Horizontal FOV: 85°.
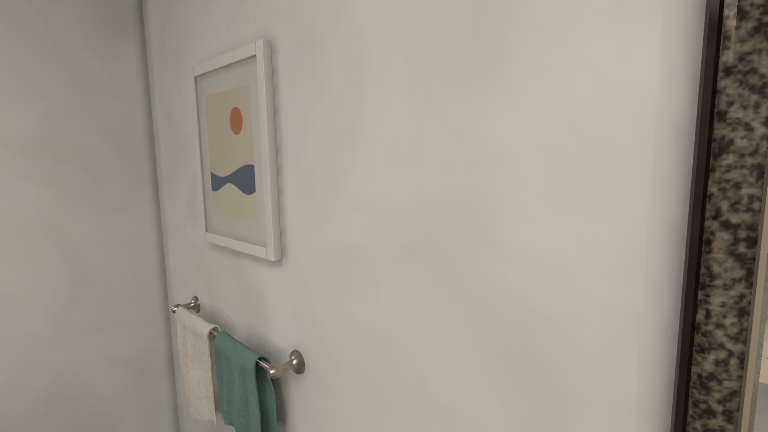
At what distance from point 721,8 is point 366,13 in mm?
528

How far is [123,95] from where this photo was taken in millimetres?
1513

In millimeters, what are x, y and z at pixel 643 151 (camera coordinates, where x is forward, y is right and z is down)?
(476, 293, -73)

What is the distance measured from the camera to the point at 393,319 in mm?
790

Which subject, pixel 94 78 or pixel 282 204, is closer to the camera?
pixel 282 204

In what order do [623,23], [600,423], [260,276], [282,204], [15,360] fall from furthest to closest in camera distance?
[15,360], [260,276], [282,204], [600,423], [623,23]

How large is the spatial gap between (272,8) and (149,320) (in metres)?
1.293

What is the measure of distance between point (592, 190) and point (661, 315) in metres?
0.161

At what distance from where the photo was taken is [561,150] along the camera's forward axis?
540 mm

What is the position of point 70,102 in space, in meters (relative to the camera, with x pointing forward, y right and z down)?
(1.406, -1.047, -0.379)

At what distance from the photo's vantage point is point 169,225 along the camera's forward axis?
1.581 meters

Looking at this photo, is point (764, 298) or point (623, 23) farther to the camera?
point (623, 23)

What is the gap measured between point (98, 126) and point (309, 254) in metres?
1.048

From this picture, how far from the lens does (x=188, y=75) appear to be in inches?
51.81

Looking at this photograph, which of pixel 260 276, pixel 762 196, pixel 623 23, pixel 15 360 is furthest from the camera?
pixel 15 360

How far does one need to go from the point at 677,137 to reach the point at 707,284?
0.512 ft

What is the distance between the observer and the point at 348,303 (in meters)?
0.879

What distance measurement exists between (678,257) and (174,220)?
1.531 m

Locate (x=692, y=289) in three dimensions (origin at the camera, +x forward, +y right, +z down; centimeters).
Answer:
(42.8, 31.3, 7.5)

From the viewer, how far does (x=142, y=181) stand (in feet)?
5.186

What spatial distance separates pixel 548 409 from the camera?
1.937ft

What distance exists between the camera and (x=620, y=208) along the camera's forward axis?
1.636 feet

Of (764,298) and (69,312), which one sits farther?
(69,312)
